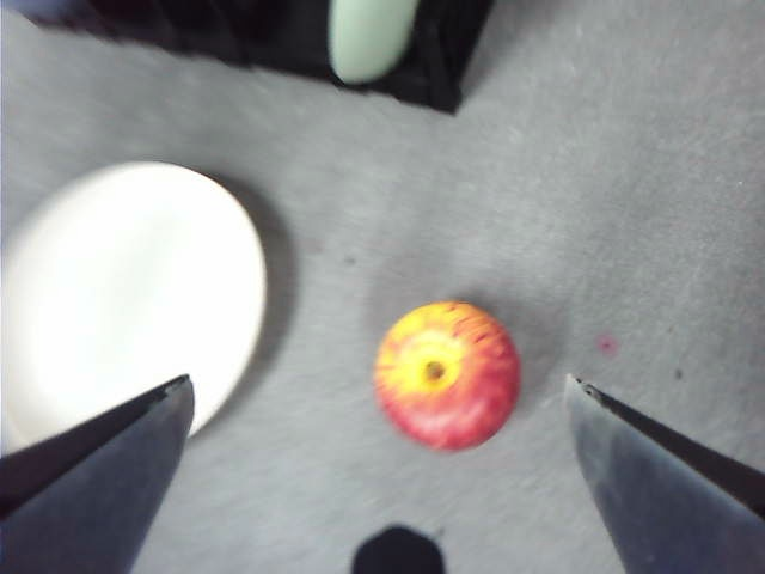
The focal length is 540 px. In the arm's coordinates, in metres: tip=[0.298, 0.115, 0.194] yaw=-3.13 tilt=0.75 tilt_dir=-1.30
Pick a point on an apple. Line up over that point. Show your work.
Apple: at (447, 373)
Spot straight below the gripper: (450, 433)
Offset right in the image ≈ -0.001 m
Offset up in the image ≈ 0.027 m
Image right, in the arm's axes = (cos(yaw), sin(yaw)) = (cos(-3.13), sin(-3.13)) = (-1.000, -0.012)
Image up, in the arm's axes = (-sin(yaw), cos(yaw)) = (0.012, -1.000)
Move = offset right · image right + offset up · image up = -0.001 · (-1.000, -0.012) + 0.027 · (0.012, -1.000) = (0.001, -0.027) m
New position = tip + move = (0.298, 0.115) + (0.001, -0.027) = (0.299, 0.088) m
Length of the move = √(0.001² + (-0.027)²) = 0.027 m
Already lined up (within 0.02 m)? 0.027 ≥ 0.02, so no
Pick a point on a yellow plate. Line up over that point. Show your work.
Yellow plate: at (126, 292)
Spot straight below the gripper: (450, 433)
Offset right in the image ≈ -0.229 m
Offset up in the image ≈ 0.101 m
Image right, in the arm's axes = (cos(yaw), sin(yaw)) = (cos(-3.13), sin(-3.13)) = (-1.000, -0.012)
Image up, in the arm's axes = (-sin(yaw), cos(yaw)) = (0.012, -1.000)
Move = offset right · image right + offset up · image up = -0.229 · (-1.000, -0.012) + 0.101 · (0.012, -1.000) = (0.230, -0.098) m
New position = tip + move = (0.298, 0.115) + (0.230, -0.098) = (0.528, 0.017) m
Length of the move = √(0.230² + (-0.098)²) = 0.250 m
Already lined up (within 0.02 m)? 0.250 ≥ 0.02, so no
